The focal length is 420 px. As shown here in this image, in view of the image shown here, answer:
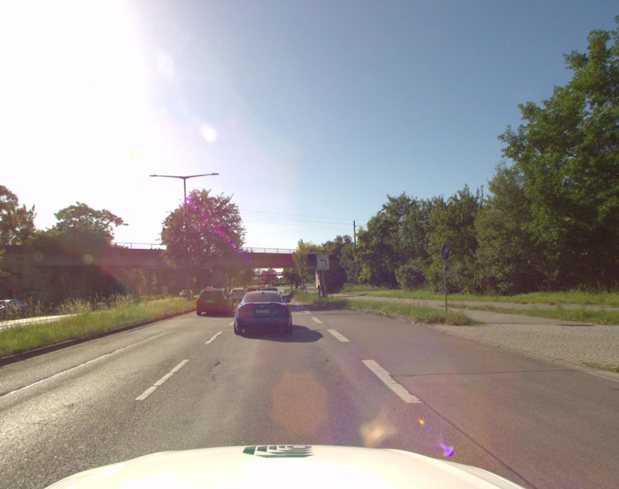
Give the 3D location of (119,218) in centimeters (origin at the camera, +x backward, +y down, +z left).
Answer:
(-6906, -432, 3242)

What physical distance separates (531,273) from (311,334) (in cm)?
1577

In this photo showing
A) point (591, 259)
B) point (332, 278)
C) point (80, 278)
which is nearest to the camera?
point (591, 259)

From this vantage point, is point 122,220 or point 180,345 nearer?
point 180,345

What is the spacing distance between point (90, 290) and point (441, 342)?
186ft

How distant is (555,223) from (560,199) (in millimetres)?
1498

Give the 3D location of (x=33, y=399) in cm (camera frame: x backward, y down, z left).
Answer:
(-547, 218, 395)

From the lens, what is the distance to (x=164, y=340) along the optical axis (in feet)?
39.5

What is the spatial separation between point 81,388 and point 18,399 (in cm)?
90

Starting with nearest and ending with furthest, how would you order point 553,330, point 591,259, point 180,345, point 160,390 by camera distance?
point 160,390 → point 180,345 → point 553,330 → point 591,259

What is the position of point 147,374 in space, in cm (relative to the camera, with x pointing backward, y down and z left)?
(-712, 230, 295)

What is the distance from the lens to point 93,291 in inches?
2415

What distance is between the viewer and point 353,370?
24.8 ft

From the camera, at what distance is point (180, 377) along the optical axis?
6917 mm

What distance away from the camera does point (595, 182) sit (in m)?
20.2

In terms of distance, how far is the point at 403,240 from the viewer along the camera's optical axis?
62.8 m

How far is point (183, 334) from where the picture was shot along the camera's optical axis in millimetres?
13484

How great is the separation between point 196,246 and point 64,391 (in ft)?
114

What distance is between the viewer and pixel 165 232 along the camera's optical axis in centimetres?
4025

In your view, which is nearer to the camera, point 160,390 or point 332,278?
point 160,390

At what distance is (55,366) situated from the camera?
316 inches

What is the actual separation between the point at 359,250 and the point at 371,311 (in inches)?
1473

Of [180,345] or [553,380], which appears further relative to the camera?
[180,345]
